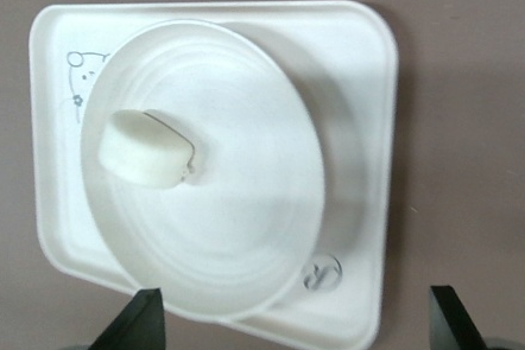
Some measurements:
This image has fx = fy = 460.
**Question:** Quick check: width of the bun near x=146, y=147, in mm? No need to be exact.
**Answer:** Approximately 62 mm

**Question:** Please estimate how far the plate near x=248, y=197 lies from the bun near x=146, y=147. Use mm. No need to be exact.
**Answer:** Approximately 76 mm

**Question:** What's the range from the camera to the plate near x=248, y=197, in mm? No need to be exact.
**Answer:** Approximately 311 mm

